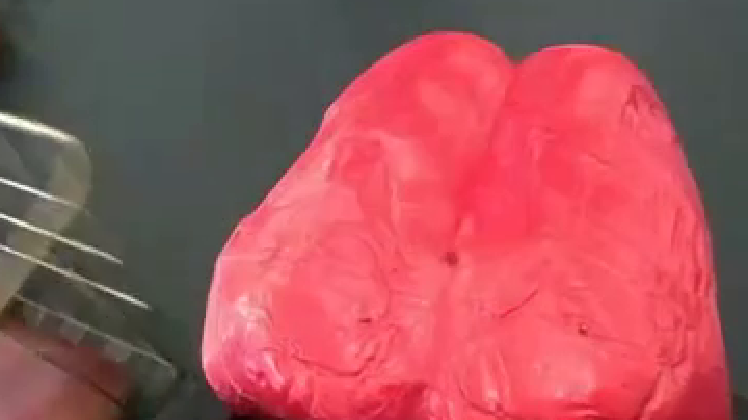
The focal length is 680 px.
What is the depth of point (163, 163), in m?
0.36
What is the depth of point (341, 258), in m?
0.08
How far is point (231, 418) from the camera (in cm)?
8.1
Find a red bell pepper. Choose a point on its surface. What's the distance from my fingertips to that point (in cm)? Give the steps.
Where the fingertips would meet: pixel (456, 384), depth ≈ 11.0 cm
Red bell pepper: pixel (464, 329), depth ≈ 7.3 cm
Ahead = object depth - fingertip depth = 7.3 - 11.0 = -3.7 cm
Right of the fingertips ≈ -0.3 cm
Down from the fingertips ≈ -1.2 cm
Distance = √(ahead² + right² + down²) = √((-3.7)² + (-0.3)² + (-1.2)²) = 3.9 cm
